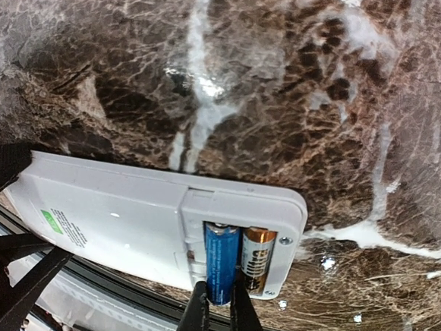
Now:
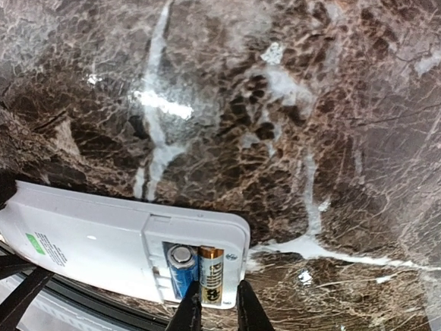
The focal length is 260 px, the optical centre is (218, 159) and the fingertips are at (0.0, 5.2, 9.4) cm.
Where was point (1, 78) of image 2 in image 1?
[16, 34]
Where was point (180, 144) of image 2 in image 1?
[232, 103]
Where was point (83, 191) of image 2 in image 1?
[108, 161]
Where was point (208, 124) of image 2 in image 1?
[269, 77]
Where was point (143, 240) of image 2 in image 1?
[180, 219]
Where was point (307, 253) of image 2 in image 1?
[364, 241]
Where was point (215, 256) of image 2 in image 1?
[265, 239]
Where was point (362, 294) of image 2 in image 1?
[409, 289]
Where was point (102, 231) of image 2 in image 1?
[128, 207]
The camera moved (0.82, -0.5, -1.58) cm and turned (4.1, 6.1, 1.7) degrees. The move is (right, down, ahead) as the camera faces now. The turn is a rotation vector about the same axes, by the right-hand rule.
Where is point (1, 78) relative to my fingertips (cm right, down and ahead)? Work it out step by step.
Same point in image 1: (16, 34)
Lens distortion: too large to triangulate
Estimated depth ≈ 7.6 cm
Right of the camera ≈ -8.8 cm
Down from the camera ≈ -3.3 cm
From the fingertips = (right, down, depth) − fingertips = (-8.8, -3.3, 7.6) − (0.0, 5.2, 9.4) = (-8.8, -8.5, -1.8) cm
Between the fingers? no
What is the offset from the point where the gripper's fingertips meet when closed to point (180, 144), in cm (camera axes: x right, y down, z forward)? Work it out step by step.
Same point in image 1: (232, 103)
Lens distortion: small
With the camera's turn undone = (232, 103) rotated by (-4.1, -6.1, -1.7) degrees = (203, 122)
Shift in x = 203 − 180 = 23 px
Pixels from centre = 203 − 218 = -15 px
Depth = (focal length × move right − pixels from centre × move ahead) ÷ shift = (260 × 0.82 − (-15) × (-1.58)) ÷ 23 = (213.2 − 23.7) ÷ 23 = 189.5 ÷ 23 = 8.2 cm
Right of the camera = (x − centre x) × depth ÷ focal length = (180 − 218) × 8.2 ÷ 260 = -1.2 cm
Down from the camera = (y − centre y) × depth ÷ focal length = (144 − 159) × 8.2 ÷ 260 = -0.5 cm
From the fingertips = (right, down, depth) − fingertips = (-1.2, -0.5, 8.2) − (0.0, 5.2, 9.4) = (-1.2, -5.7, -1.2) cm
Between the fingers? no
